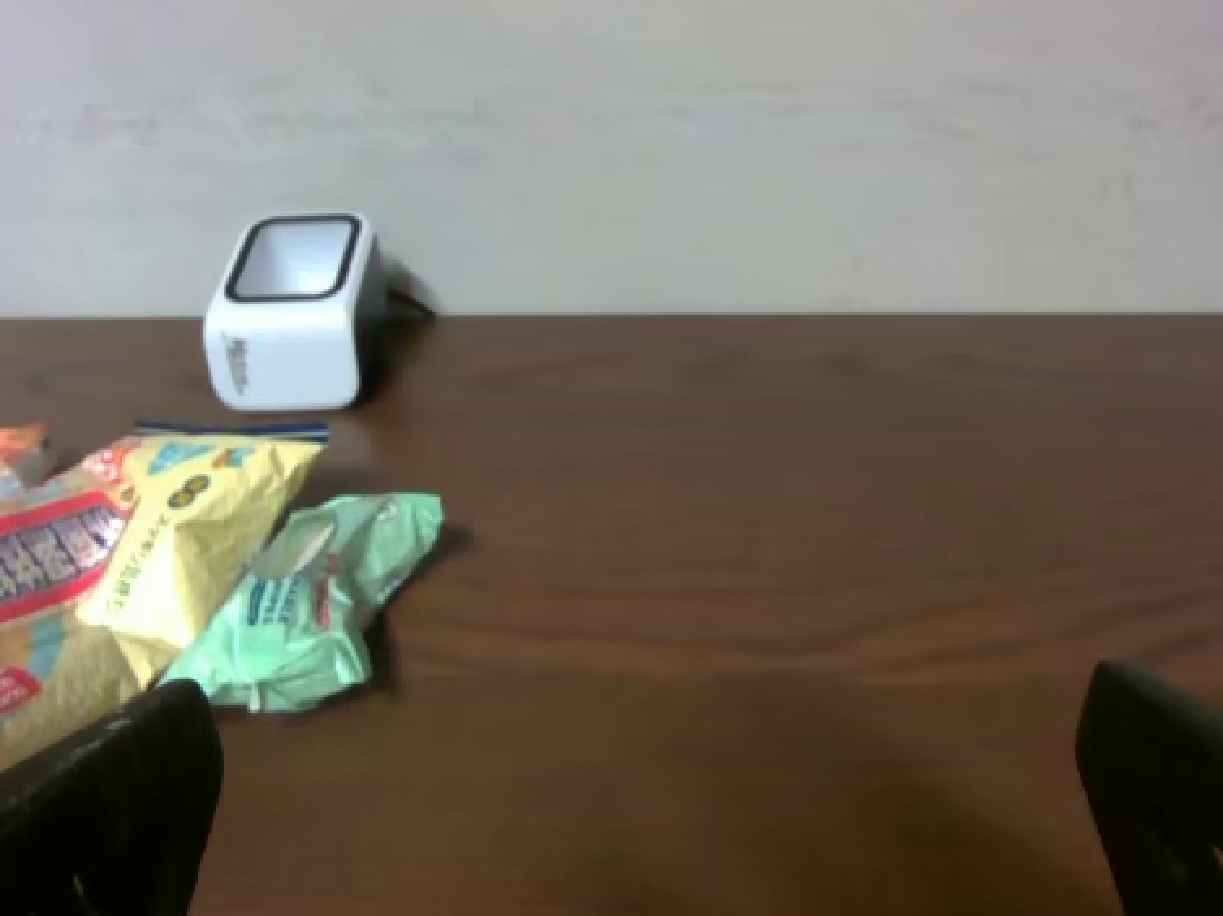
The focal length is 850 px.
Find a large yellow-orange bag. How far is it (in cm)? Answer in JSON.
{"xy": [19, 618], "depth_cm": 30.8}
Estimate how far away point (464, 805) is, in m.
0.277
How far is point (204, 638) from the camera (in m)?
0.299
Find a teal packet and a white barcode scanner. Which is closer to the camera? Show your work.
Teal packet: pixel (279, 654), depth: about 29.1 cm
White barcode scanner: pixel (295, 316), depth: about 48.0 cm
Depths: 29.1 < 48.0
Answer: teal packet
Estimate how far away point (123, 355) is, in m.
0.592
